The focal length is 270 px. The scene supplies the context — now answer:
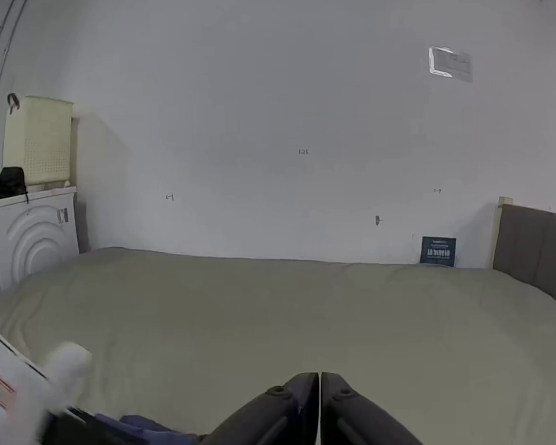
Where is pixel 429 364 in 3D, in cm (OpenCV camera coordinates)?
(27.6, 25.9, 39.5)

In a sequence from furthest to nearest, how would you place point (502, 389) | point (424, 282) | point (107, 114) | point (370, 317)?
point (107, 114), point (424, 282), point (370, 317), point (502, 389)

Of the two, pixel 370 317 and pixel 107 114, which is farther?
pixel 107 114

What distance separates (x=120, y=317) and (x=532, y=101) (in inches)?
75.39

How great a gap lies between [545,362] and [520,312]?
0.248m

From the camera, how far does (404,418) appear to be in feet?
0.933

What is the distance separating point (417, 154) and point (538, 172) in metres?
0.722

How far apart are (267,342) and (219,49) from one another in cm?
125.8

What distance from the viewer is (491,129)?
95.8 centimetres

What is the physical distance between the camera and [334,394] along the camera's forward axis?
77 millimetres

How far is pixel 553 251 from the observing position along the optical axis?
56.0 cm

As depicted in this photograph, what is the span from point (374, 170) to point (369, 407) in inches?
44.29

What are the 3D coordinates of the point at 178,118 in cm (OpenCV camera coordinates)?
(-47.9, -50.0, 119.5)

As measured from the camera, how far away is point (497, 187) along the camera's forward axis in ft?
3.235

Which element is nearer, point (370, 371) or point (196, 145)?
point (370, 371)

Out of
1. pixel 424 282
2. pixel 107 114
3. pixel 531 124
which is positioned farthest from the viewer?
pixel 107 114

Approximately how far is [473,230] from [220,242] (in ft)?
3.903

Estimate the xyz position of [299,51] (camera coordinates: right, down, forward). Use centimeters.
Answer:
(7.0, -76.9, 106.8)

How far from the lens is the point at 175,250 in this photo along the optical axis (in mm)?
1285

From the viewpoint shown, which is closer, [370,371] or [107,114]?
[370,371]

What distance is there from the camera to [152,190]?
126.4cm

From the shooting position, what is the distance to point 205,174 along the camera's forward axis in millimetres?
1209

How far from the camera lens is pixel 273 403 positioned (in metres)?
0.073
